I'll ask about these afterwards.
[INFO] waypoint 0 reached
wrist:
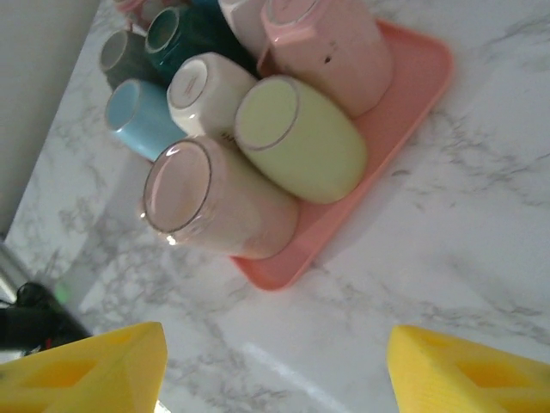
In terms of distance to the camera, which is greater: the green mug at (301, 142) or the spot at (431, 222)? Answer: the spot at (431, 222)
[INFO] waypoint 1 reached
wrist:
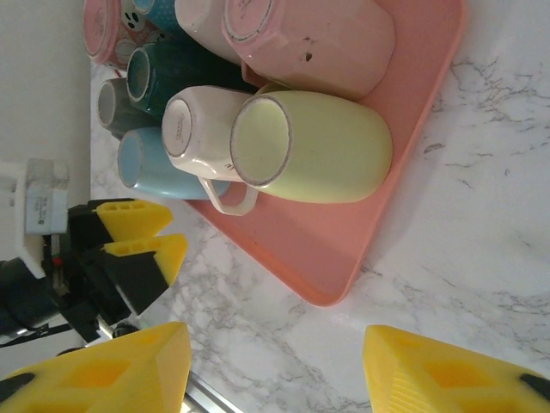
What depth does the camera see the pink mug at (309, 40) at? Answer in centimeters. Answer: 20.4 cm
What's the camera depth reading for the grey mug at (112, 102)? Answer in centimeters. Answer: 36.6 cm
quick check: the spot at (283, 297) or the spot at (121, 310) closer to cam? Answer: the spot at (121, 310)
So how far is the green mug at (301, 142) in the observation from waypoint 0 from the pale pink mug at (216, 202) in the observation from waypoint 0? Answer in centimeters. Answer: 7.1 cm
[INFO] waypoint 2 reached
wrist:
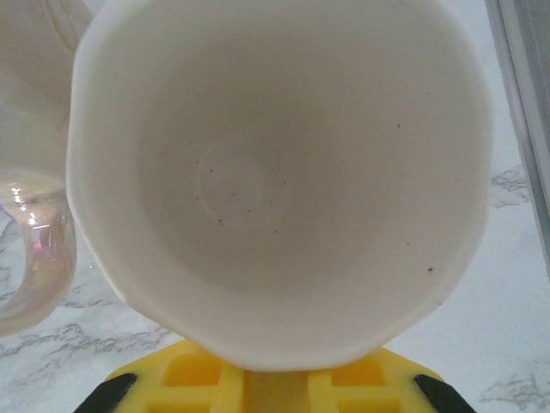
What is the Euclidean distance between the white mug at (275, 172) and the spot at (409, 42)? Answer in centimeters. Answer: 8.3 cm
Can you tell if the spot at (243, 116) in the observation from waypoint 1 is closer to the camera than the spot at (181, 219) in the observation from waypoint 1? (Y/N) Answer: Y
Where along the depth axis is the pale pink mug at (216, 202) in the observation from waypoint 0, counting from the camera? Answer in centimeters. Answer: 23.2 cm
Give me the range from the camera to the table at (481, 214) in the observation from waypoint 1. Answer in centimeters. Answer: 22.3 cm
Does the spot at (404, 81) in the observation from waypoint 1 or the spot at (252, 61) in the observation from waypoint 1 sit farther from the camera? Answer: the spot at (404, 81) in the observation from waypoint 1
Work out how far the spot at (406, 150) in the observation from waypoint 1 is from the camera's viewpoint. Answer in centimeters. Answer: 24.7 cm
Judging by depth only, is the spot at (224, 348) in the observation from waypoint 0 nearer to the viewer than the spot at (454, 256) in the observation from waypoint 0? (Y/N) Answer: N
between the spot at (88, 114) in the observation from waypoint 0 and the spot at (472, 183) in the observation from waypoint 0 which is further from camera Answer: the spot at (88, 114) in the observation from waypoint 0
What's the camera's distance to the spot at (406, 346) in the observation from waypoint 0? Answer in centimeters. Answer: 8.1 cm
